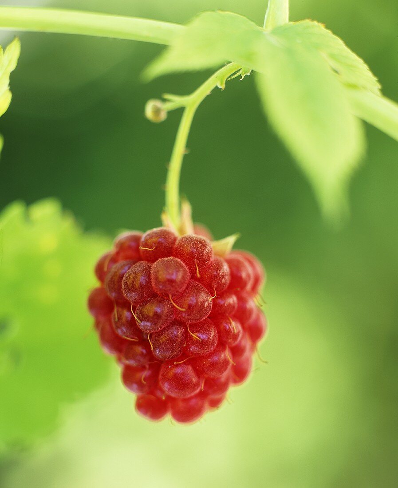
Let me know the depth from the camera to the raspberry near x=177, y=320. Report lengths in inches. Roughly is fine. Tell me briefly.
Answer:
The depth is 3 in.
